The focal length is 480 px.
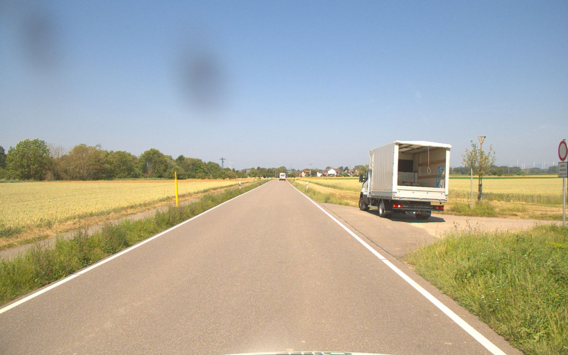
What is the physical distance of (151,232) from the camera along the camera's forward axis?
1369cm

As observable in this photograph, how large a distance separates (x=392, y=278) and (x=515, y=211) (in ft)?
55.7

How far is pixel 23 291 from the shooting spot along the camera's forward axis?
22.1 ft

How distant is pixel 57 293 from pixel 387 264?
527 centimetres

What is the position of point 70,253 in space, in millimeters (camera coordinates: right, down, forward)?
(-4164, 1428, 9113)

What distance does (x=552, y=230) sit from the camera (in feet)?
44.4

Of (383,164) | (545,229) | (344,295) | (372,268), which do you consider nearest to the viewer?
(344,295)

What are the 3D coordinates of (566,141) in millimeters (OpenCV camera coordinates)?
(8257, -942, 14218)

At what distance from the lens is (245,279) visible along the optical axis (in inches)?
279

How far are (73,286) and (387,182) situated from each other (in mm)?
13645

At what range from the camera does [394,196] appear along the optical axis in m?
17.7

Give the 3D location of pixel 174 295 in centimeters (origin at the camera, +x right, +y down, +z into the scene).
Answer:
(-149, 150, 621)

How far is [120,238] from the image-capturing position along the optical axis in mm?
11019

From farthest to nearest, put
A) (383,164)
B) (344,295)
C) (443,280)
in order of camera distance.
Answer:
1. (383,164)
2. (443,280)
3. (344,295)

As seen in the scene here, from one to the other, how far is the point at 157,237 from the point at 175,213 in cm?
426

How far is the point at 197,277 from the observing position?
732 cm

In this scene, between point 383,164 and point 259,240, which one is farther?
point 383,164

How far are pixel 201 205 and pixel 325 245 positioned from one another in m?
13.4

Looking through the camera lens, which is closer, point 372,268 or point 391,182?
point 372,268

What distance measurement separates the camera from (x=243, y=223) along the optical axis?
15.7 meters

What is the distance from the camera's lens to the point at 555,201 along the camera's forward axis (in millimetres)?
35952

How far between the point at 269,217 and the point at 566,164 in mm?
9604

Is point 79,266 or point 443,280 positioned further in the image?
point 79,266
